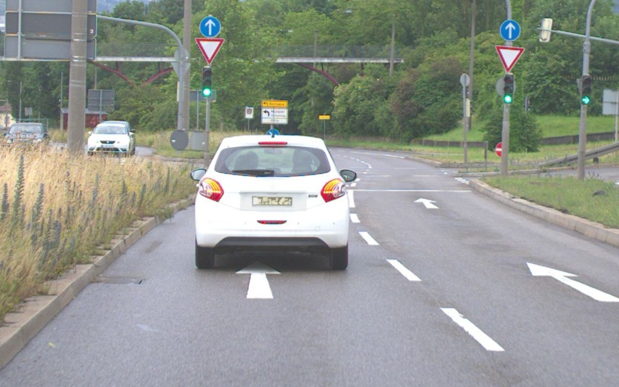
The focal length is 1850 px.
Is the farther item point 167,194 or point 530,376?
point 167,194

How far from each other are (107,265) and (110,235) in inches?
108

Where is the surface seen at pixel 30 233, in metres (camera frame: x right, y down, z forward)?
(-2.48, 0.35, 16.49)

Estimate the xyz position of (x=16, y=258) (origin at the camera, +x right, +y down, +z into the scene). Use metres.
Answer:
(-2.30, 0.51, 14.56)

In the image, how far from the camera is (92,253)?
745 inches

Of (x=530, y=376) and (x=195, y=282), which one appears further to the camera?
(x=195, y=282)

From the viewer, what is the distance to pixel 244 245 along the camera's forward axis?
1905 cm

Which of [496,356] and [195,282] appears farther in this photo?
[195,282]

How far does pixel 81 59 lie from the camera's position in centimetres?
4065

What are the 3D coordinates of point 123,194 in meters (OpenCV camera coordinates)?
(-2.61, 0.01, 26.04)

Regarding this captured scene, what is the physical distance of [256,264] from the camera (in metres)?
20.2

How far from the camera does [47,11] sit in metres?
40.9

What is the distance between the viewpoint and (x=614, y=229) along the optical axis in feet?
86.5

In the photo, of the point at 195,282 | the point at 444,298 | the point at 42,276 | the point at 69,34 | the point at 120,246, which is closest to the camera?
the point at 42,276

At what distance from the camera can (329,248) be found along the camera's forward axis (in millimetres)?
19474

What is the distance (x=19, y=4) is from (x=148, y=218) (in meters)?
15.3

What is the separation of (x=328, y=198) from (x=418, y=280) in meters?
1.45

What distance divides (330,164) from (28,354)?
7320 mm

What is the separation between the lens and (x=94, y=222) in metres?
20.5

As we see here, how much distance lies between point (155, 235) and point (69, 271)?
27.3 ft

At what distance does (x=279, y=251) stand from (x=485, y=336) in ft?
20.7

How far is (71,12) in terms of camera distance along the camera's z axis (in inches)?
1612

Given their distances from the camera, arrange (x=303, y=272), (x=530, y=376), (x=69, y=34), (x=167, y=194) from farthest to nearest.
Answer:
(x=69, y=34) > (x=167, y=194) > (x=303, y=272) > (x=530, y=376)
